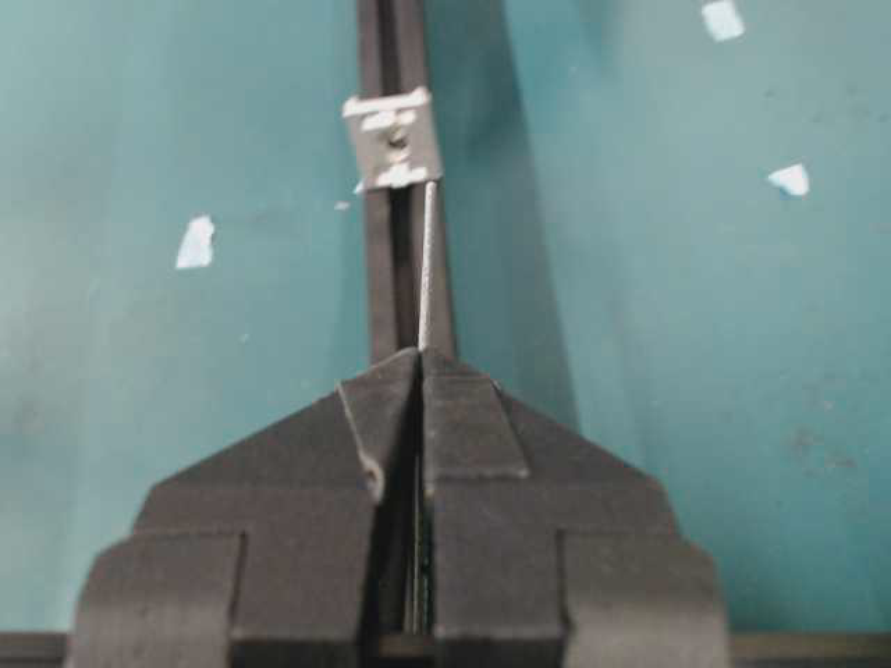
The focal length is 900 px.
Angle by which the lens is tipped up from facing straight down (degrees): 33
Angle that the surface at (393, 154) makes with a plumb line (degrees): 4
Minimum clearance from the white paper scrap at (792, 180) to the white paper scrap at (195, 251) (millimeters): 169
